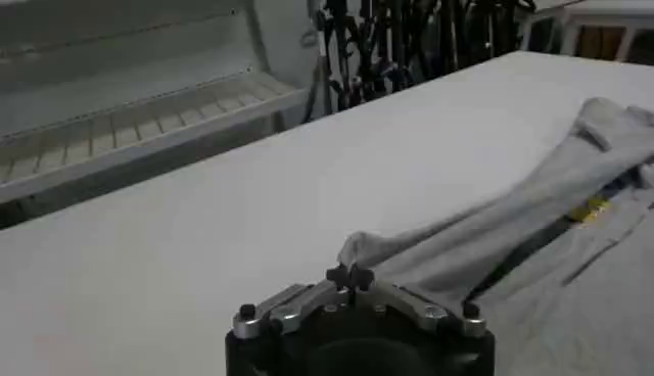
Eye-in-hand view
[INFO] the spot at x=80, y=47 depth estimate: 1003 mm
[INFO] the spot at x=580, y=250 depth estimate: 313 mm
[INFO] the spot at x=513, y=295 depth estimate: 265 mm
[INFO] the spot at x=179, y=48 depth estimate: 1139 mm
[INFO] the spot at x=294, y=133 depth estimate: 631 mm
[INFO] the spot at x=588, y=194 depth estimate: 364 mm
